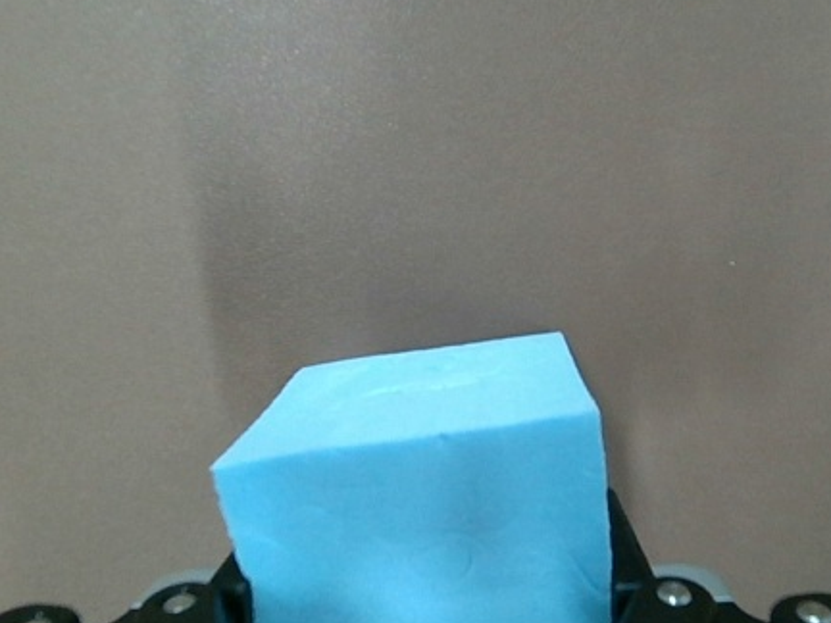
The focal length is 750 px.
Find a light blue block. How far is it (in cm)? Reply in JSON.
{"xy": [410, 497], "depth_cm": 11.1}
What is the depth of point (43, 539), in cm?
17.3
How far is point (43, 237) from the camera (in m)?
0.17
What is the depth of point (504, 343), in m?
0.17
